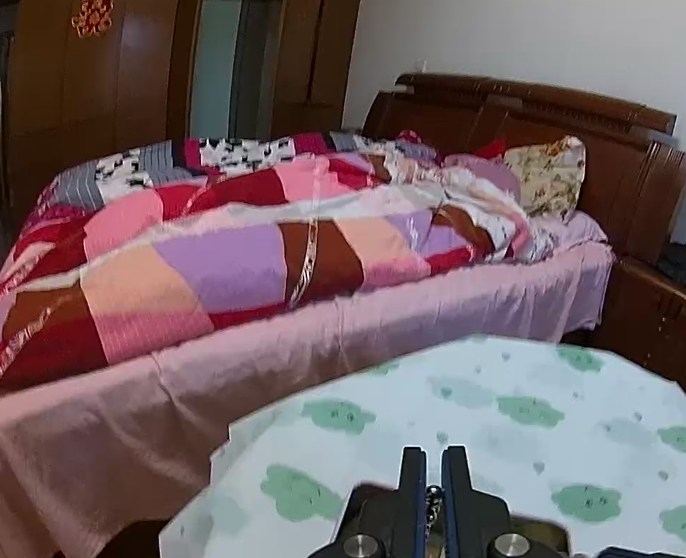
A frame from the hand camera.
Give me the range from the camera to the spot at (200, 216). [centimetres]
97.2 centimetres

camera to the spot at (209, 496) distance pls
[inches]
11.7 inches

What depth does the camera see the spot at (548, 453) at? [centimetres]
33.6 centimetres

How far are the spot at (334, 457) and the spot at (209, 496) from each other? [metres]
0.108 metres

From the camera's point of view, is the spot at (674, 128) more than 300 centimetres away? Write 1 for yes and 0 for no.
0

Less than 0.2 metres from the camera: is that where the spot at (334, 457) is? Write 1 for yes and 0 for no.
0

